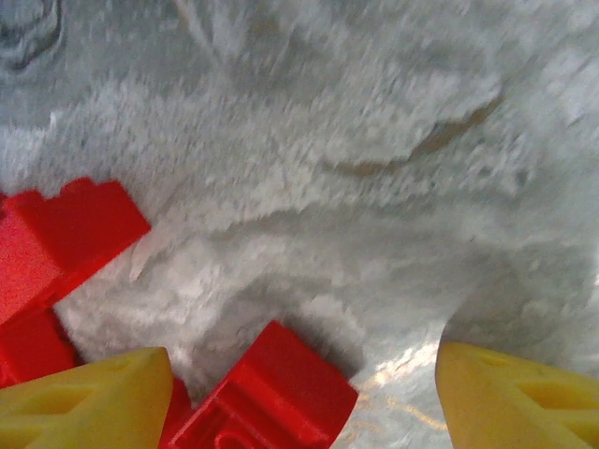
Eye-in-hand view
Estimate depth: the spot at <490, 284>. 3.3 in
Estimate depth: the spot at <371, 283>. 3.7 in
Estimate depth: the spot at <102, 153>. 4.4 in
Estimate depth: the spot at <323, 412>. 3.7 in
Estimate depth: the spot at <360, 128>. 3.2 in
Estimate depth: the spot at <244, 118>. 3.6 in
